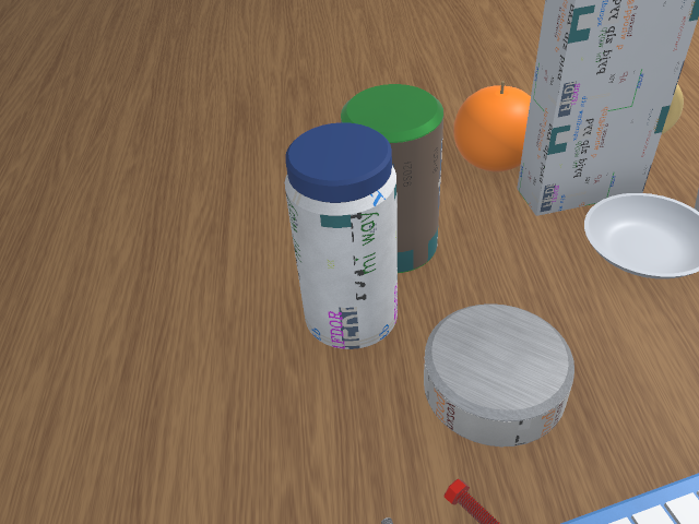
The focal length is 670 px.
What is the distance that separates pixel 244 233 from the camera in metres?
0.535

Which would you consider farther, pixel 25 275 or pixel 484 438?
pixel 25 275

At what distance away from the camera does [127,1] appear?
0.889 metres

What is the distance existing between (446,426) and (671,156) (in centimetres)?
33.2

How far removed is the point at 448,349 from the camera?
396 mm

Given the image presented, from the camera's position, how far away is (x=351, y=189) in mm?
349

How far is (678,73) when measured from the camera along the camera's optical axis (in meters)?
0.467

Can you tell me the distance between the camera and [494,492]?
0.369 meters

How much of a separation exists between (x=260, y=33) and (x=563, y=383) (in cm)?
58.4

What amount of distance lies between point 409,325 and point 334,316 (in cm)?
6.5

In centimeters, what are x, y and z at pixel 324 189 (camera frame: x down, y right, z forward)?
(-3.8, -1.3, 34.9)

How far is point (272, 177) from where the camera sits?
1.924ft

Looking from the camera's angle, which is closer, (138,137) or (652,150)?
(652,150)

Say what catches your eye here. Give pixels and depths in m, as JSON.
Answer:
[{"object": "bolt", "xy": [468, 502], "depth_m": 0.356}, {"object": "can", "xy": [497, 374], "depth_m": 0.382}, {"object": "jar", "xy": [344, 233], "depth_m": 0.366}]

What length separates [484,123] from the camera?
530 millimetres

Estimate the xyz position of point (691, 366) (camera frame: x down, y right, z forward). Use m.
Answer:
(0.064, 0.211, 0.422)

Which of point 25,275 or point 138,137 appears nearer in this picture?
point 25,275

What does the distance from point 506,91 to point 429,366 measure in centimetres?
25.9
